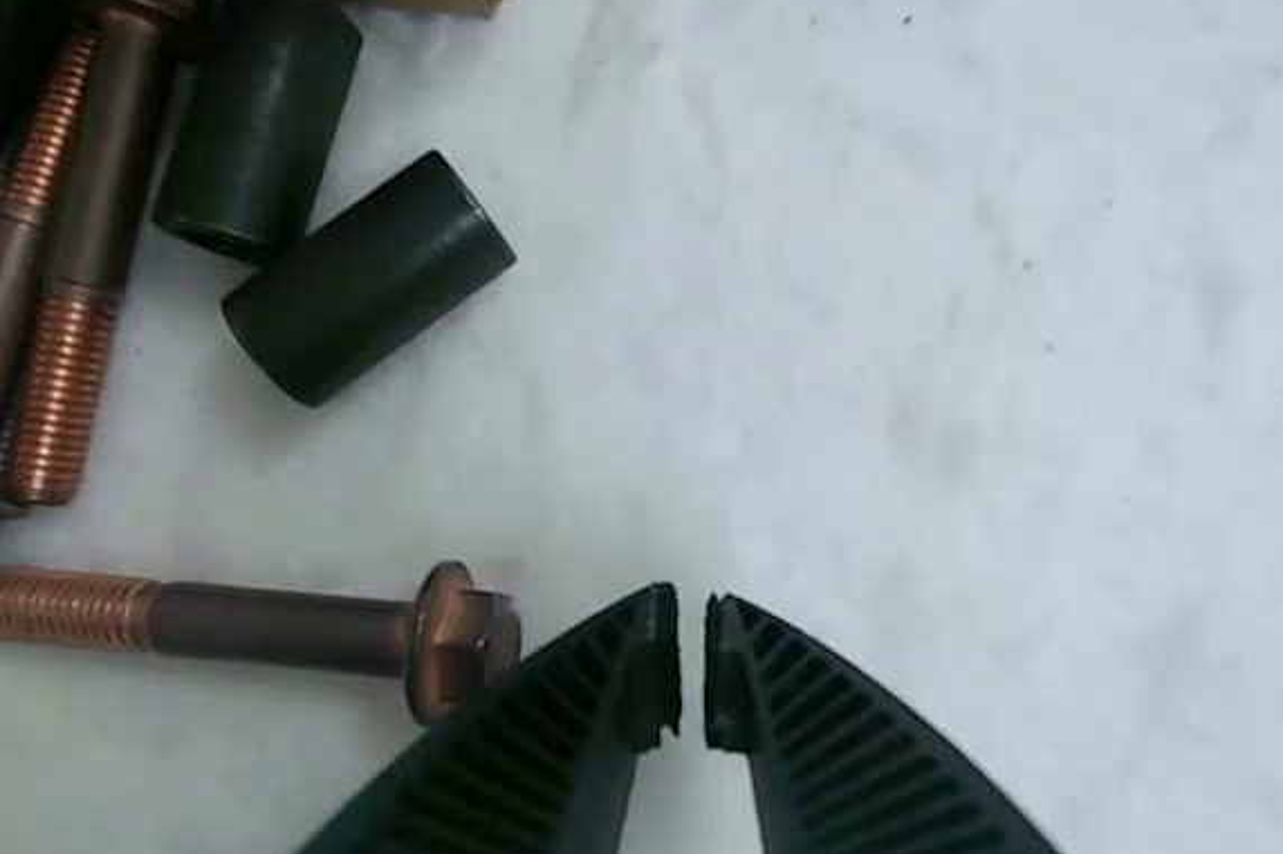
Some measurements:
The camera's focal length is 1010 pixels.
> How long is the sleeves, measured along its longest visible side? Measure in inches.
1.4 in
